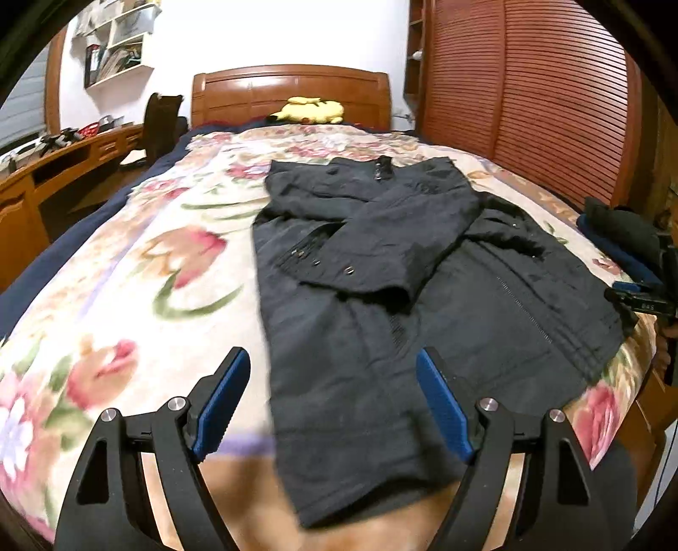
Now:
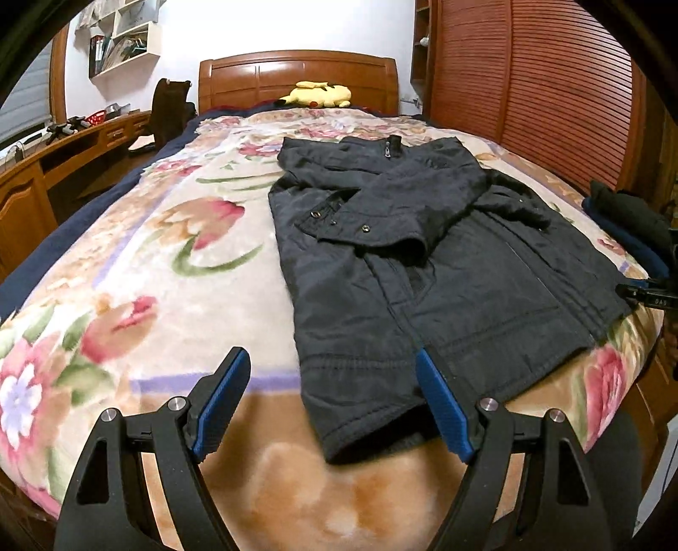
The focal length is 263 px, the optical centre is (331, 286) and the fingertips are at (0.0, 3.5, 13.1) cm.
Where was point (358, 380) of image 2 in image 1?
[331, 455]
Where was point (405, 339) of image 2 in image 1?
[384, 403]
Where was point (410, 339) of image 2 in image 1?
[389, 403]
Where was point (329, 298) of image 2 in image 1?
[306, 355]
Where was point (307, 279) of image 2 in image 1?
[283, 335]
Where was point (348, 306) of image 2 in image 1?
[325, 365]
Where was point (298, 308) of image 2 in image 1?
[273, 369]
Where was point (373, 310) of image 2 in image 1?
[351, 369]
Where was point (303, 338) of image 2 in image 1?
[276, 407]
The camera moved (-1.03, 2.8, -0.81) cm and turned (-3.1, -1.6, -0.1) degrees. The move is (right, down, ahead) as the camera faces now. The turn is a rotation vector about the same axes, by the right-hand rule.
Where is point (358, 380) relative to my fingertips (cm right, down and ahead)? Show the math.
Match in image 1: (331, 455)
Lens distortion: too large to triangulate
Depth by eye ≈ 12.2 cm
Right of the camera ≈ 1.4 cm
Down from the camera ≈ 4.6 cm
From the fingertips = (right, down, depth) - fingertips = (1.4, 4.6, 12.2) - (0.0, 3.5, 13.1) = (1.4, 1.1, -0.9) cm
Between the fingers? yes
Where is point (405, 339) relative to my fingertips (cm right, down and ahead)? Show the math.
Match in image 1: (384, 403)
Lens distortion: too large to triangulate
Depth by eye ≈ 14.7 cm
Right of the camera ≈ 4.3 cm
Down from the camera ≈ 3.1 cm
From the fingertips = (right, down, depth) - fingertips = (4.3, 3.1, 14.7) - (0.0, 3.5, 13.1) = (4.3, -0.4, 1.6) cm
Between the fingers? no
